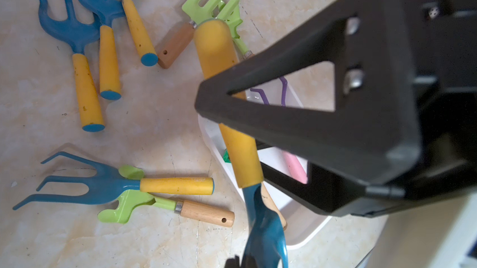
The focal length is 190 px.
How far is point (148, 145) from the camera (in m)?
0.29
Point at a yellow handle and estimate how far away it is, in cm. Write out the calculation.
Location: (92, 123)
Edge pixels: (78, 53), (94, 131)
Apparent size = √((94 − 78)² + (131 − 53)²) = 80 px
Real size ≈ 10.7 cm
Depth = focal length × real size / apparent size = 190 × 10.7 / 80 = 25.4 cm
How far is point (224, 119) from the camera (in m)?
0.08
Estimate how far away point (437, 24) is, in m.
0.06
